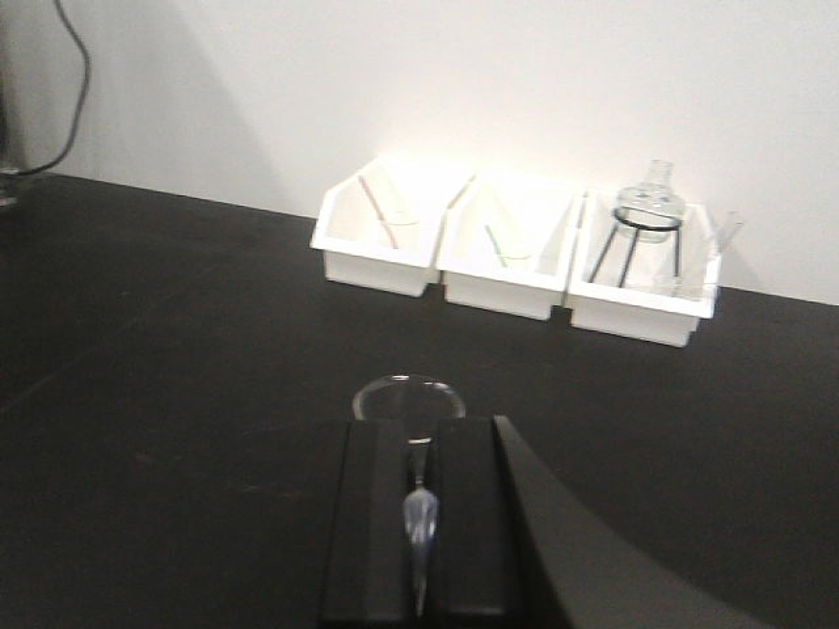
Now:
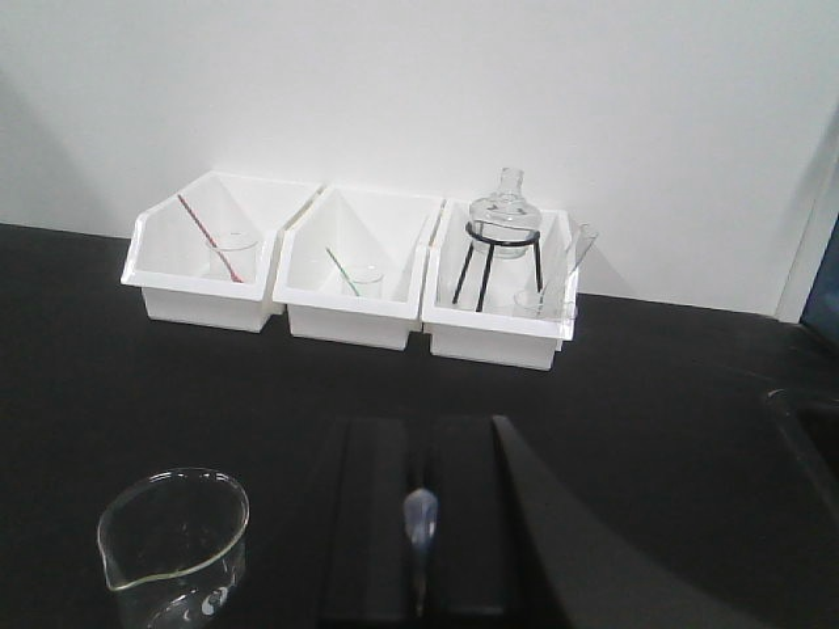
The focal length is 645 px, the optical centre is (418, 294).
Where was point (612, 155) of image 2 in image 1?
[755, 153]
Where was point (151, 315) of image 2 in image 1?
[329, 276]
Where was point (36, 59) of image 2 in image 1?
[240, 57]
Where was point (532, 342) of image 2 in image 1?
[670, 319]
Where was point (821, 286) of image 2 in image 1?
out of view
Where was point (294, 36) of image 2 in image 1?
[462, 39]
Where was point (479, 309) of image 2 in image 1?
[621, 286]
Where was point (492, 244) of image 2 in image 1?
[637, 228]
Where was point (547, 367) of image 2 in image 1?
[682, 344]
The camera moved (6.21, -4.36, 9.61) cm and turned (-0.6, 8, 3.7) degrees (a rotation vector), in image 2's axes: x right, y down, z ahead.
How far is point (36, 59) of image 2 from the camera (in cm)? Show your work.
Same point in image 1: (240, 57)
Lens distortion: small
Without the rotation = (240, 57) rotated by (0.6, -8, -3.7) degrees = (121, 52)
Shift in x = 121 − 36 = 85 px
Pixels from centre = 121 − 418 = -297 px
Depth = (focal length × move right − pixels from centre × move ahead) / shift = (645 × 6.21 − (-297) × 9.61) / 85 = (4005.45 − (-2854.17)) / 85 = 6859.62 / 85 = 80.7 cm
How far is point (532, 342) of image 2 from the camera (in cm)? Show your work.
Same point in image 1: (670, 319)
Lens distortion: small
Without the rotation = (670, 319) rotated by (0.6, -8, -3.7) degrees = (572, 299)
Shift in y = 299 − 342 = -43 px
Pixels from centre = 299 − 294 = 5 px
Depth = (focal length × move down − pixels from centre × move ahead) / shift = (645 × (-4.36) − 5 × 9.61) / (-43) = (-2812.2 − 48.05) / (-43) = -2860.25 / (-43) = 66.5 cm
